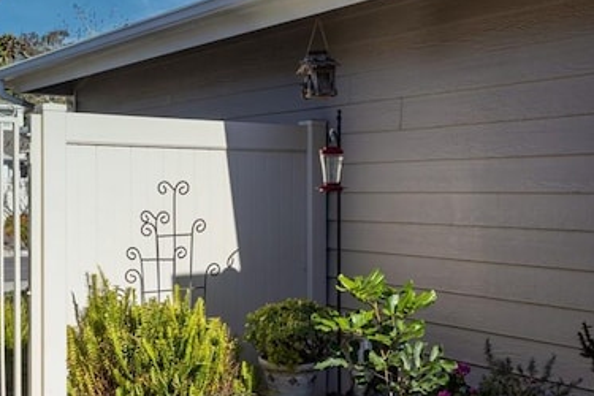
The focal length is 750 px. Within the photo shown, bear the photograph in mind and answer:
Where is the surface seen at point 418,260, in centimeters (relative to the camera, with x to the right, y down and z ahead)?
(68, 36, 431)

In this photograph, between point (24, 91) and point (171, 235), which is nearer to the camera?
point (171, 235)

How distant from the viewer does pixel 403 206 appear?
14.4 feet

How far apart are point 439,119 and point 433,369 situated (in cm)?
165

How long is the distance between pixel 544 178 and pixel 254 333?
165 centimetres

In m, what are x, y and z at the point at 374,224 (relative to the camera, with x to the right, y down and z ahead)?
(0.46, 0.16, 4.56)

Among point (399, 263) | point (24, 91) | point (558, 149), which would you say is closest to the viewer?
point (558, 149)

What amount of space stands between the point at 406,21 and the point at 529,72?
0.87 m

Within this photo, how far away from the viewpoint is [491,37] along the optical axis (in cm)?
396

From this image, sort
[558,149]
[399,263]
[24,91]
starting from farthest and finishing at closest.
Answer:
[24,91]
[399,263]
[558,149]

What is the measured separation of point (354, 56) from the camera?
4663 millimetres

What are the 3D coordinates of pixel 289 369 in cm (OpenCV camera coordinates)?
(-4, 91, 393)

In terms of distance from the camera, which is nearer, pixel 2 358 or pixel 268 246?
pixel 2 358

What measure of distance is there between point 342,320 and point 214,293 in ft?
5.19

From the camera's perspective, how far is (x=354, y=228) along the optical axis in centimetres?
471

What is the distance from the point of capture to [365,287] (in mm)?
3076

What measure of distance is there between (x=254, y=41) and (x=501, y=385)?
10.2ft

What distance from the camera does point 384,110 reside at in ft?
14.7

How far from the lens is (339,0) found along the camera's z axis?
405 cm

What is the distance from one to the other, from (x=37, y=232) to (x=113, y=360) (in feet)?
2.52

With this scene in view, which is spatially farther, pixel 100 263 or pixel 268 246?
pixel 268 246

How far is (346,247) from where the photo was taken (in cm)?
475

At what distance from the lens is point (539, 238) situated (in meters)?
3.75
